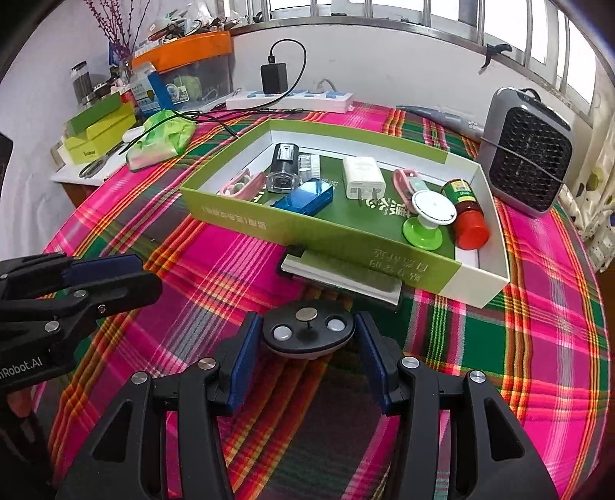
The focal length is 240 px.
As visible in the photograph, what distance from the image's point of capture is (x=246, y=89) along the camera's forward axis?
0.569 meters

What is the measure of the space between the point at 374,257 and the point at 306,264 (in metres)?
0.041

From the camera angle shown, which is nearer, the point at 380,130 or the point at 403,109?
the point at 380,130

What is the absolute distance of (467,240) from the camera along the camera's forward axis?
0.467ft

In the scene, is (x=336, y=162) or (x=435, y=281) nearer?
(x=435, y=281)

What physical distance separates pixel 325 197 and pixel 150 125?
34.4cm

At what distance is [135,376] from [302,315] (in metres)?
0.078

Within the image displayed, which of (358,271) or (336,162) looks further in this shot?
(336,162)

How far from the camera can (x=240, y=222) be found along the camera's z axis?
164 mm

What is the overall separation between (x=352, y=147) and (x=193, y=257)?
189mm

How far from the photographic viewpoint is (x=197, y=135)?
323mm

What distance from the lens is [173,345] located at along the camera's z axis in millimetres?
121

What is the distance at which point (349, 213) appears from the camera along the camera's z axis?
0.596 ft

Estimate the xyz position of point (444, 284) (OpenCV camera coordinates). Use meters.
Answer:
(0.084, 0.016, 0.124)

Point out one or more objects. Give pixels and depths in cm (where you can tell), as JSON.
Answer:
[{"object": "black disc", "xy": [308, 331], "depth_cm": 10.6}, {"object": "green box", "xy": [238, 215], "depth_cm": 15.7}, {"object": "plaid cloth", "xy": [519, 346]}]

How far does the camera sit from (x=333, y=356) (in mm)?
117

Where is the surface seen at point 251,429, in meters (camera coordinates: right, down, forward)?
(-0.027, 0.086, 0.094)

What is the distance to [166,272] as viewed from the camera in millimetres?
155
